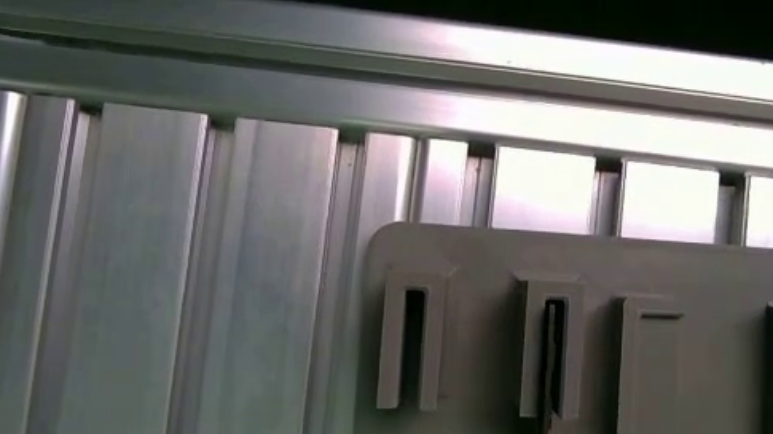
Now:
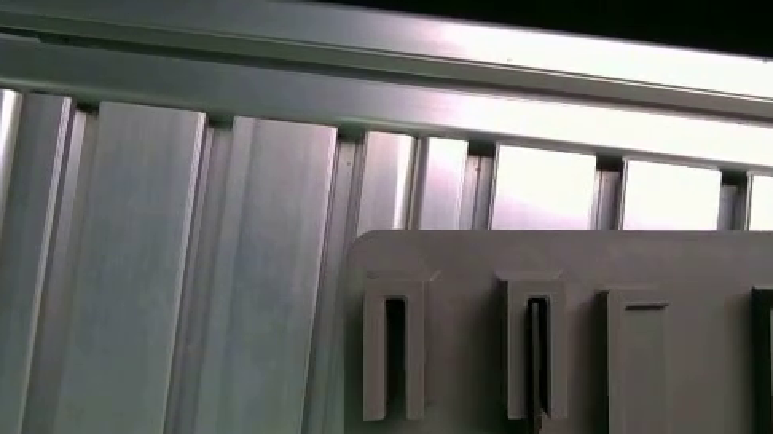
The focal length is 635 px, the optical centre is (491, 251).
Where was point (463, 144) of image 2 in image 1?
[463, 145]
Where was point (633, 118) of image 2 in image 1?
[631, 120]
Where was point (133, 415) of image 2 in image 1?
[135, 415]
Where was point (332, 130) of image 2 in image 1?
[333, 131]
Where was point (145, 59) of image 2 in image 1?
[148, 62]
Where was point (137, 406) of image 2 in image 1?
[140, 405]
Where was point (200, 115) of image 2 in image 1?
[202, 117]
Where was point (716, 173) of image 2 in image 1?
[714, 174]
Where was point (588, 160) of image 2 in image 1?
[588, 161]
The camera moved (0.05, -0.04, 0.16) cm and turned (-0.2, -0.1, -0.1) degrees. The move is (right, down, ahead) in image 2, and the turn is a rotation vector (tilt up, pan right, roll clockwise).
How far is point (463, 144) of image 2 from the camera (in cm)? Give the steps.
Same point in image 1: (463, 145)
Lens distortion: small
Corrected for the turn = (463, 145) rotated by (0.2, 0.1, 0.1) degrees = (464, 143)
Disparity in x = 464 - 463 = 1 px, too small to triangulate
Estimated depth ≈ 19.2 cm
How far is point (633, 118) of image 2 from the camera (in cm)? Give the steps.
Same point in image 1: (631, 120)
Lens distortion: small
Corrected for the turn = (631, 120) rotated by (0.2, 0.1, 0.1) degrees = (632, 118)
Disparity in x = 632 - 633 = -1 px, too small to triangulate
Estimated depth ≈ 19.6 cm
